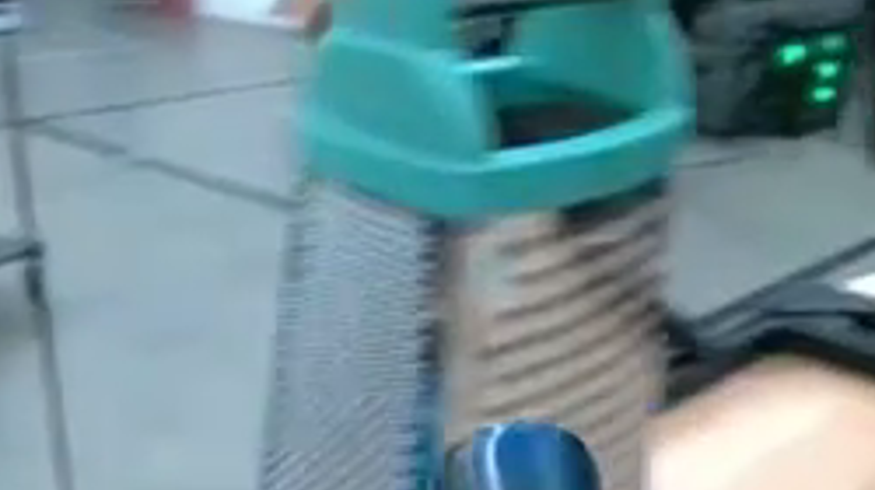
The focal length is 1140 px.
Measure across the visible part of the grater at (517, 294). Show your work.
True size ≈ 12.0 cm
Edge pixels: (284, 259), (658, 316)
Size in the image = √((658 - 284)² + (316 - 259)²) = 378 px
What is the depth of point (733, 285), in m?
3.225
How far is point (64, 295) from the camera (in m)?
3.178
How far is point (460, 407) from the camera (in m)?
0.315
